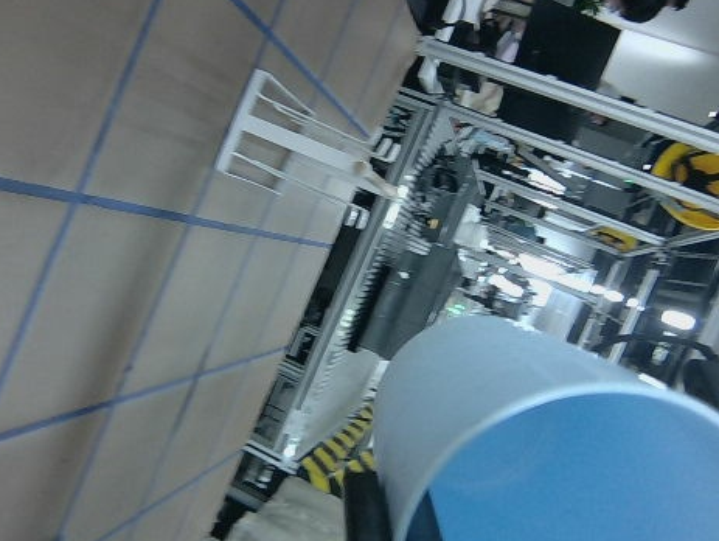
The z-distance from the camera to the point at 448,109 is 2090 mm.
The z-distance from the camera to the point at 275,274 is 1273 mm.
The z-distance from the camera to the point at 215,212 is 916 mm.
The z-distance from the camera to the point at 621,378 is 144 mm.
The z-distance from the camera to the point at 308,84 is 1037 mm.
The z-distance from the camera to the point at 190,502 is 1345 mm.
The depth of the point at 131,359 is 860 mm.
